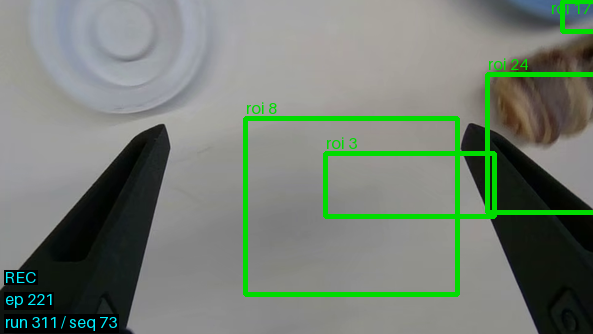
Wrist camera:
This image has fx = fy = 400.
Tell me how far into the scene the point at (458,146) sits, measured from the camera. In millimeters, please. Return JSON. {"result_mm": 312}
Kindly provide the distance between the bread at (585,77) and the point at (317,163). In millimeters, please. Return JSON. {"result_mm": 195}
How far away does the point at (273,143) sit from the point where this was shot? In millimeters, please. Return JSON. {"result_mm": 293}
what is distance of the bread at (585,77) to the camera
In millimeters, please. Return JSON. {"result_mm": 271}
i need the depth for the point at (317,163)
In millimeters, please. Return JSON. {"result_mm": 300}
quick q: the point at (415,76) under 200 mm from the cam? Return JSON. {"result": false}
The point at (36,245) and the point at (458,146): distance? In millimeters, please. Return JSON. {"result_mm": 324}
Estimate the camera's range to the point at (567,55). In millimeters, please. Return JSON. {"result_mm": 281}
